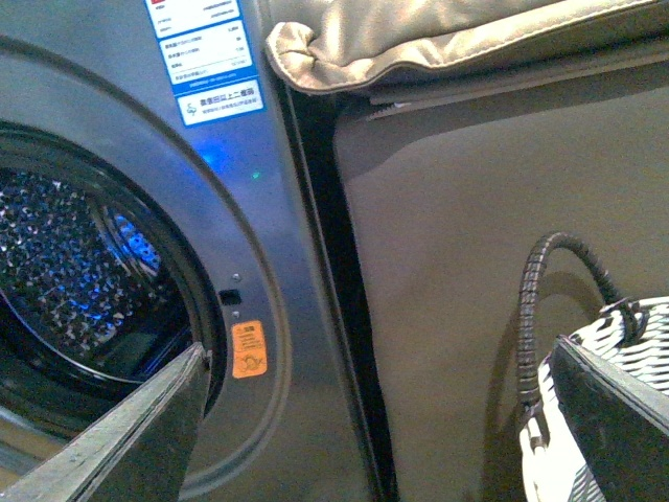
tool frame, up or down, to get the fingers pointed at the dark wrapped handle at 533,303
down
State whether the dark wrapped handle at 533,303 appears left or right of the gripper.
right
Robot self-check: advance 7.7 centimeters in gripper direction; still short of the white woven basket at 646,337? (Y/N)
Y
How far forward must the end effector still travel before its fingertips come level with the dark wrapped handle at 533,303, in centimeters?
12.2
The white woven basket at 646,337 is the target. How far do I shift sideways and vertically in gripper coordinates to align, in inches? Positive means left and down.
-9.3, 5.8
